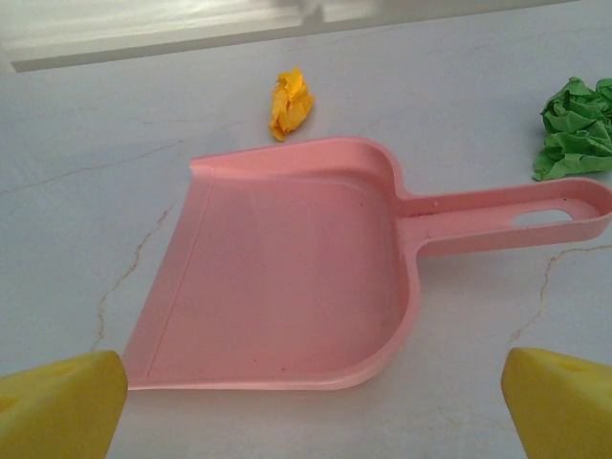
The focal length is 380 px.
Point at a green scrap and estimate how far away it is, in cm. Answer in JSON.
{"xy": [577, 127], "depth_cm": 21.4}
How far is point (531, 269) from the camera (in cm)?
18.0
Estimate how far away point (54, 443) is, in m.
0.07
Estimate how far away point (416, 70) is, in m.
0.31
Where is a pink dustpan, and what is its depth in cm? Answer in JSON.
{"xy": [287, 268], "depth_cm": 19.0}
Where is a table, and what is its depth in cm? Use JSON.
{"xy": [86, 191], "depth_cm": 24.2}
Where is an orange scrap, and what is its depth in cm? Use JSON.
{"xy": [290, 103], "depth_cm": 26.3}
